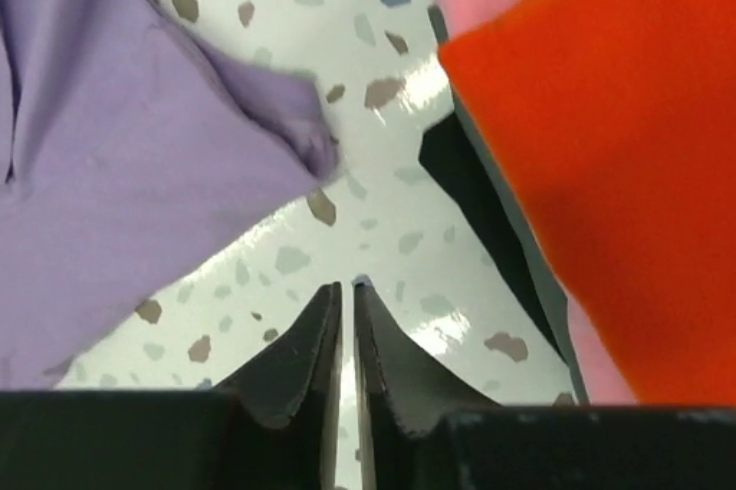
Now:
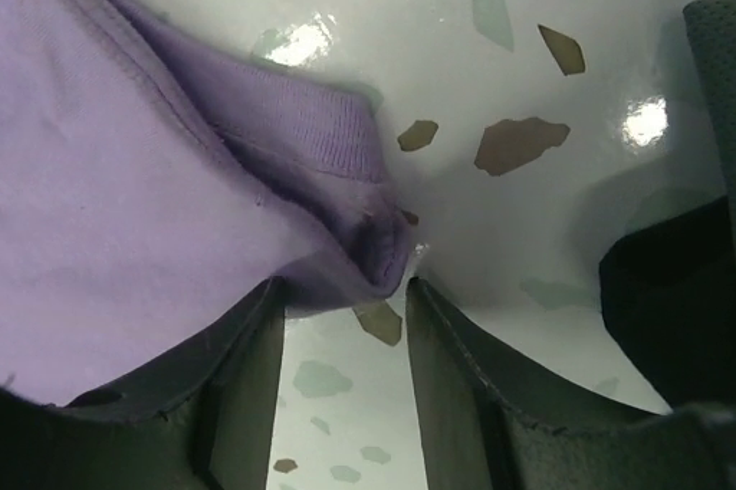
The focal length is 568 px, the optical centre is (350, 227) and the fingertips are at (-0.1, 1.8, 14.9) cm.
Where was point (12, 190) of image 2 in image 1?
[114, 146]
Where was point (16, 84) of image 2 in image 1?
[128, 83]
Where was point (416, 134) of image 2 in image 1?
[334, 92]
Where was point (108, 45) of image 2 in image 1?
[189, 56]
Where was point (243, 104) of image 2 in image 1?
[247, 85]
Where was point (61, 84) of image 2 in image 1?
[156, 81]
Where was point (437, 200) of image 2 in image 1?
[347, 128]
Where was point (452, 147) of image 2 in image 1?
[352, 97]
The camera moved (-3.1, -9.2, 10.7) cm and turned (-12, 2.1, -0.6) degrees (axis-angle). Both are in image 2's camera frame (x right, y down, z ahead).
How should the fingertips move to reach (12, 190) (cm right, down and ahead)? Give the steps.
Same point in image 1: (114, 146)
Lens distortion: small
With the camera's turn undone = (114, 146) rotated by (12, -2.1, 0.6) degrees = (77, 14)
Shift in y = 14 - 190 = -176 px
Pixels from centre = 14 - 227 = -213 px
Depth = (focal length * move down - pixels from centre * move ahead) / shift = (568 * (-9.2) - (-213) * 10.7) / (-176) = (-5225.6 - (-2279.1)) / (-176) = -2946.5 / (-176) = 16.7 cm
Right of the camera = (x - centre x) * depth / focal length = (12 - 350) * 16.7 / 568 = -9.9 cm
Down from the camera = (y - centre y) * depth / focal length = (190 - 227) * 16.7 / 568 = -1.1 cm
From the fingertips = (right, down, depth) - fingertips = (-9.9, -1.1, 16.7) - (-0.1, 1.8, 14.9) = (-9.8, -2.9, 1.8) cm
Between the fingers? no
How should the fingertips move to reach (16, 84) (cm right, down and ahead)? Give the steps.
Same point in image 1: (128, 83)
Lens distortion: small
With the camera's turn undone = (128, 83) rotated by (12, -2.1, 0.6) degrees = (87, -59)
Shift in y = -59 - 84 = -143 px
Pixels from centre = -59 - 227 = -286 px
Depth = (focal length * move down - pixels from centre * move ahead) / shift = (568 * (-9.2) - (-286) * 10.7) / (-143) = (-5225.6 - (-3060.2)) / (-143) = -2165.4 / (-143) = 15.1 cm
Right of the camera ~ -9.0 cm
Down from the camera ~ -3.9 cm
From the fingertips = (right, down, depth) - fingertips = (-9.0, -3.9, 15.1) - (-0.1, 1.8, 14.9) = (-8.9, -5.7, 0.2) cm
Between the fingers? no
